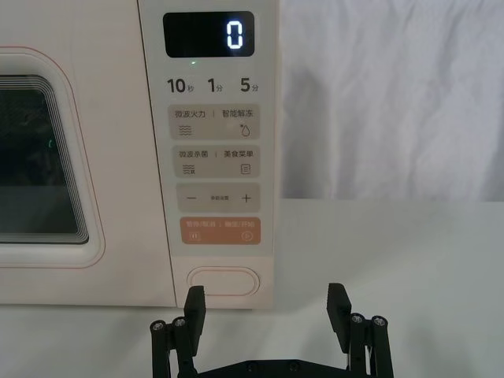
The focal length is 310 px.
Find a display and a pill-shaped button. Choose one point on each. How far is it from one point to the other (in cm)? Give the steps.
Display: pixel (209, 33), depth ≈ 17.9 cm
Pill-shaped button: pixel (222, 279), depth ≈ 24.6 cm
Gap across the image ≈ 16.2 cm
Depth gap = 24.6 - 17.9 = 6.7 cm
Straight-line distance = √(gap across the image² + depth gap²) = √(16.2² + 6.7²) = 17.5 cm
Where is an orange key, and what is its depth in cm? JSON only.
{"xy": [220, 231], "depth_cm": 22.8}
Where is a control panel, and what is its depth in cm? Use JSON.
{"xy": [210, 142], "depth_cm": 20.3}
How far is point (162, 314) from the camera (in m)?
0.267
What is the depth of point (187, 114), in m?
0.197
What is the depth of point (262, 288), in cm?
24.9
